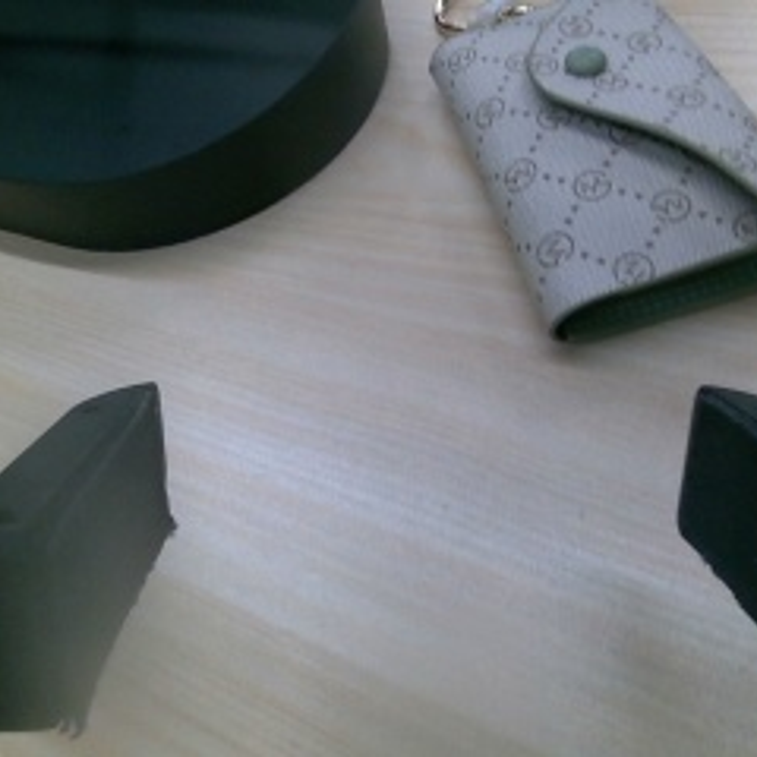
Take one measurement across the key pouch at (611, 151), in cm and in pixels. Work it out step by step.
Actual size ≈ 6.0 cm
Opposite edges: (494, 205), (736, 96)
Size in the image = √((736 − 494)² + (205 − 96)²) = 265 px
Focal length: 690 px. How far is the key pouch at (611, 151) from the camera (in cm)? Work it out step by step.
Distance from the camera = focal length × actual size ÷ size in the image = 690 × 6.0 ÷ 265 = 15.6 cm
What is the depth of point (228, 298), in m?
0.191
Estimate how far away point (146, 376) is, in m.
0.184
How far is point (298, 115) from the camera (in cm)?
18.9
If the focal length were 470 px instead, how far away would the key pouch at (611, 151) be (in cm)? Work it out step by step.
Distance from the camera = focal length × actual size ÷ size in the image = 470 × 6.0 ÷ 265 = 10.6 cm
